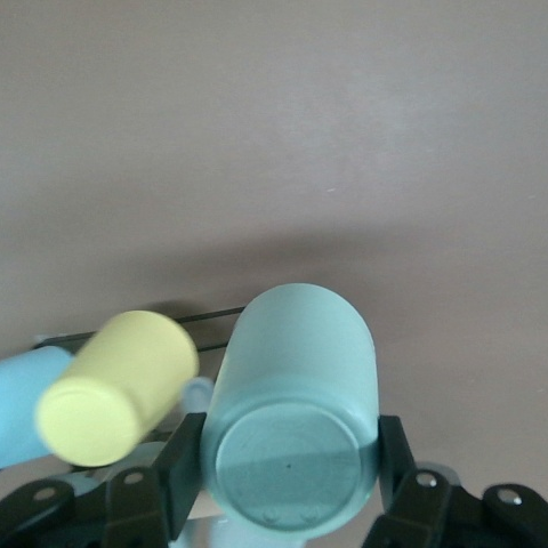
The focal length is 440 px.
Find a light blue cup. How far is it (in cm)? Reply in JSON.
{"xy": [290, 433], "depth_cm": 13.0}
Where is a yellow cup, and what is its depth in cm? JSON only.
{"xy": [122, 383], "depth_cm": 25.5}
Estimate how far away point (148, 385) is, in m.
0.268
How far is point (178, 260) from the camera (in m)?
0.382
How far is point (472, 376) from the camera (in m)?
0.408
